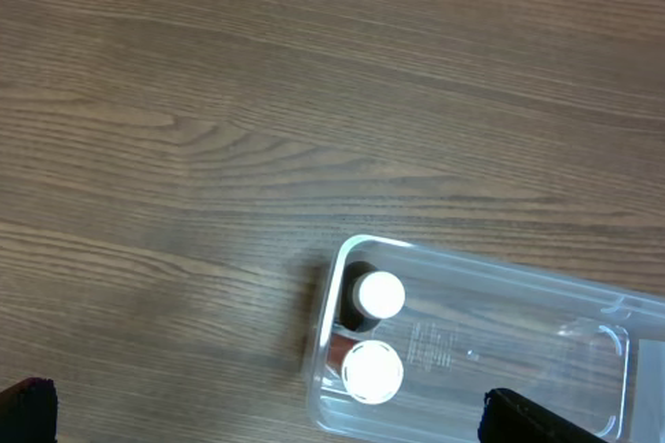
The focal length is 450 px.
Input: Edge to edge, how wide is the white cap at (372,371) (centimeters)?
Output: It measures about 3.5 cm.
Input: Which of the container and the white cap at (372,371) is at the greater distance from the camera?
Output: The container.
